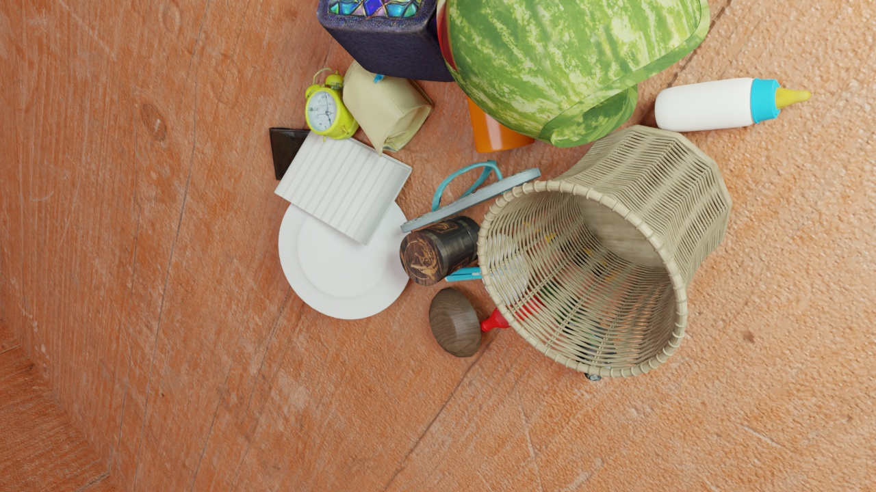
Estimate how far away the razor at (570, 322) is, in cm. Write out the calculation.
Opposite edges: (532, 299), (597, 360)
Physical span across the line of sight ≈ 12.1 cm
Span in the image = sqrt((597 - 532)^2 + (360 - 299)^2) = 89 px
Focal length ≈ 630 px
Depth = focal length * physical span / span in the image = 630 * 12.1 / 89 = 85.7 cm
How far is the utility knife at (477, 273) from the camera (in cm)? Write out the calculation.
Opposite edges: (447, 275), (505, 269)
Physical span across the line of sight ≈ 8.6 cm
Span in the image = sqrt((505 - 447)^2 + (275 - 269)^2) = 58 px
Depth = focal length * physical span / span in the image = 630 * 8.6 / 58 = 93.4 cm
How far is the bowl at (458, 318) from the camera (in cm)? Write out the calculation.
Opposite edges: (443, 288), (466, 357)
Physical span across the line of sight ≈ 11.5 cm
Span in the image = sqrt((466 - 443)^2 + (357 - 288)^2) = 73 px
Depth = focal length * physical span / span in the image = 630 * 11.5 / 73 = 99.2 cm
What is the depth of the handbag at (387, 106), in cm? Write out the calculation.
Opposite edges: (349, 66), (414, 136)
Physical span across the line of sight ≈ 14.2 cm
Span in the image = sqrt((414 - 349)^2 + (136 - 66)^2) = 96 px
Depth = focal length * physical span / span in the image = 630 * 14.2 / 96 = 93.2 cm
